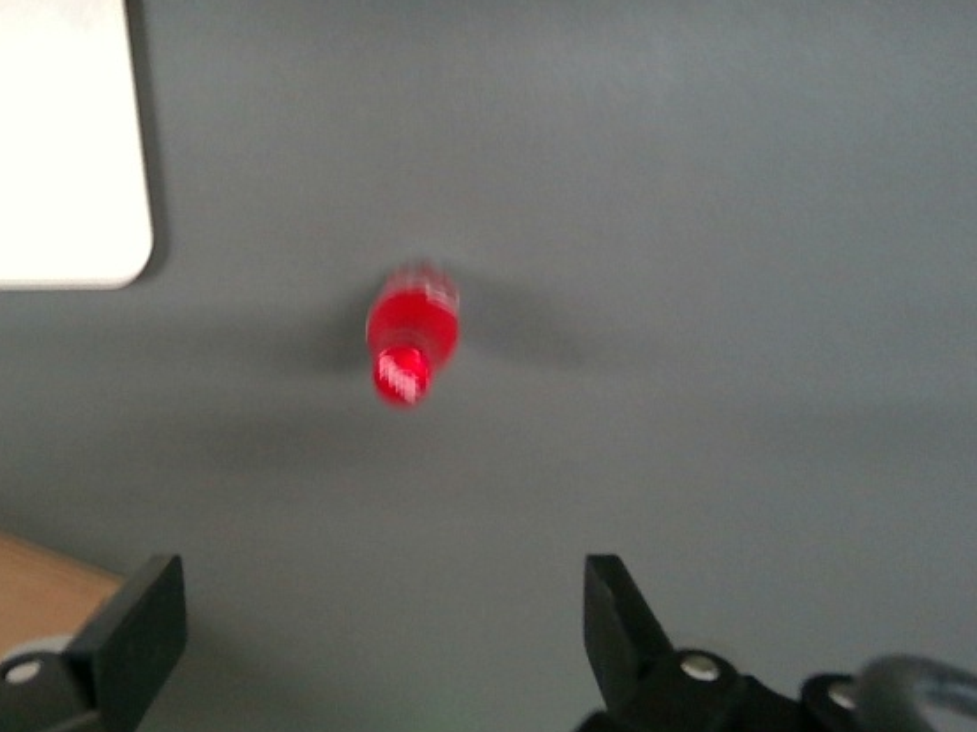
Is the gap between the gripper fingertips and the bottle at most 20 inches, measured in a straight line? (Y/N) Y.
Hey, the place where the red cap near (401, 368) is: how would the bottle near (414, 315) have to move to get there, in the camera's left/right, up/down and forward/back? Left: 0.2 inches, then down: 1.0 inches, then back: 2.0 inches.
